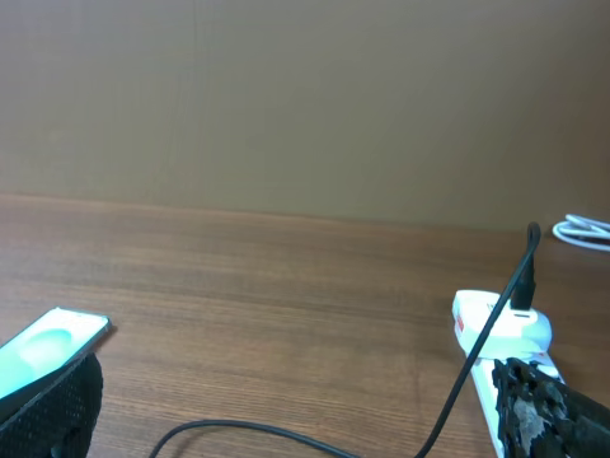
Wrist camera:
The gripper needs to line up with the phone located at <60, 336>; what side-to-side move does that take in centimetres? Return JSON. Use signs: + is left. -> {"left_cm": 21.5}
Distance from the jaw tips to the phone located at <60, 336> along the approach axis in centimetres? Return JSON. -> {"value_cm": 21.6}
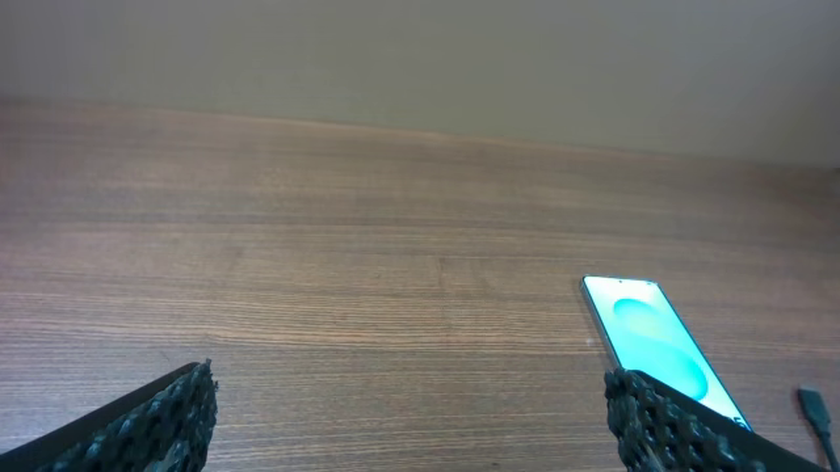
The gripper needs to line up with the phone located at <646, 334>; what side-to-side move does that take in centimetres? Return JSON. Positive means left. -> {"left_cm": -17.1}
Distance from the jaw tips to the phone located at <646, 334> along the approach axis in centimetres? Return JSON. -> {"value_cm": 18.4}
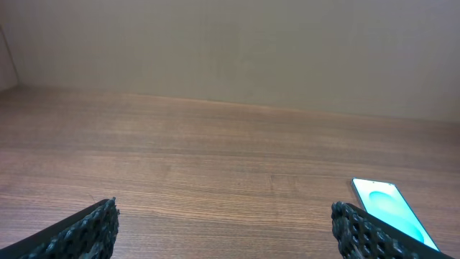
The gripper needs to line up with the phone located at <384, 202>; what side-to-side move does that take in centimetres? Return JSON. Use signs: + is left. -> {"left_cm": -22.8}
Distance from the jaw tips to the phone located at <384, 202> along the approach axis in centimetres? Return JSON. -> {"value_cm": 19.0}
